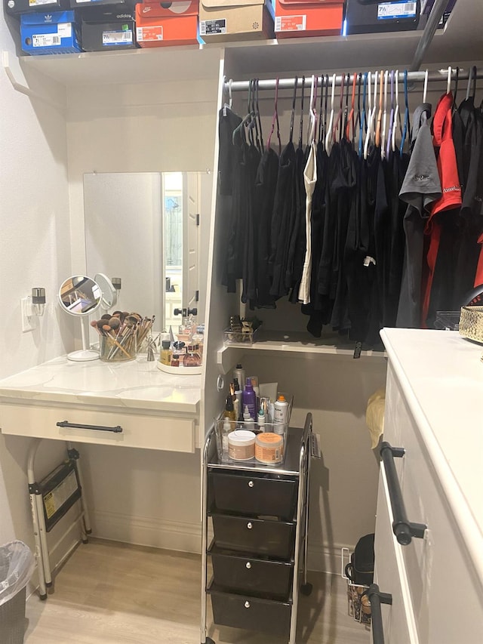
From where the picture was taken, the wall mirror at (149, 239) is about 2.42 meters away.
Going straight from the blue shoe box at (49, 33) to the wall mirror at (149, 239) covers 0.79 meters.
The blue shoe box at (49, 33) lies at roughly 2.05 meters from the camera.
Pixel (470, 513) appears at a camera distance of 0.88 meters.
From pixel (240, 196) to pixel (171, 192) it is 0.48 meters.
The image puts pixel (240, 196) at a depth of 1.97 meters.
